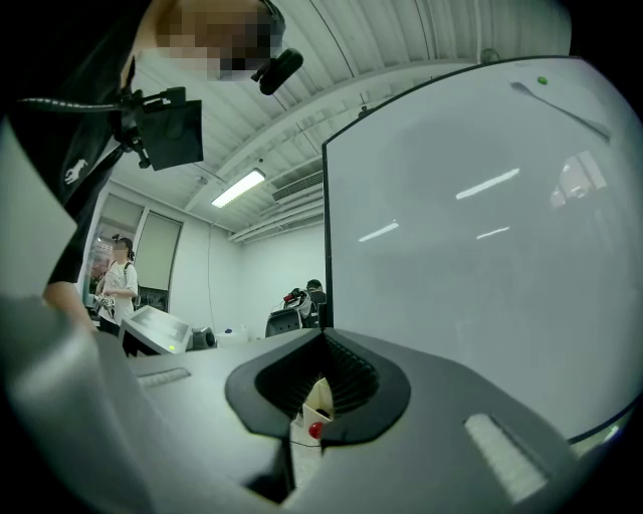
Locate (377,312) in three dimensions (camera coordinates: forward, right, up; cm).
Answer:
(27.5, 10.5, -11.2)

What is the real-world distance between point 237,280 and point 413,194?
4438 mm

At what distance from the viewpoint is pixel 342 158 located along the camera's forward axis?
1.375ft

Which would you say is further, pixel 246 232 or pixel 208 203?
pixel 246 232

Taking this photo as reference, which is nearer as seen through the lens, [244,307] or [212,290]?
[212,290]

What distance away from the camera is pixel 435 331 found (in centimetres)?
20.0

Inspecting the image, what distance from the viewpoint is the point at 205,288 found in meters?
3.062

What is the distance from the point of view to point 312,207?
7.755ft

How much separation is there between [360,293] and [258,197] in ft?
9.364

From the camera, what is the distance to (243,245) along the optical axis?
13.362 ft

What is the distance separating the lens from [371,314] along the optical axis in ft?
0.923

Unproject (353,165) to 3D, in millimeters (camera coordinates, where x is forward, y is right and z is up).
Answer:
(384, 83, 252)

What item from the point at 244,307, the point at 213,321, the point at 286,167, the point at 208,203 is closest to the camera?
the point at 286,167

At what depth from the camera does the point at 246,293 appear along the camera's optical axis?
368.5 cm

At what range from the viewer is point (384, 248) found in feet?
0.953

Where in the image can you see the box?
(313, 403)

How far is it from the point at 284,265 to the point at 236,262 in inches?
67.00

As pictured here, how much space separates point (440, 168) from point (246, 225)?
3.993m
